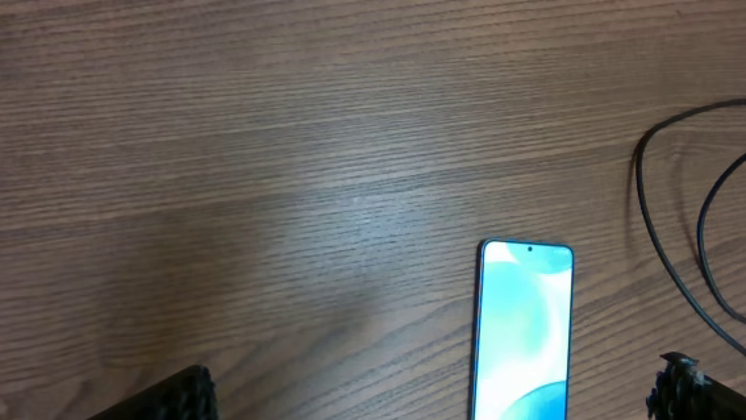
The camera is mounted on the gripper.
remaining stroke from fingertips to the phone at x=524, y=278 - 19 centimetres
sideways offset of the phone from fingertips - 7 centimetres to the right
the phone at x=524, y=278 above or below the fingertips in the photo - above
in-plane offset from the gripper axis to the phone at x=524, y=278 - 7 centimetres to the right, 9 centimetres down
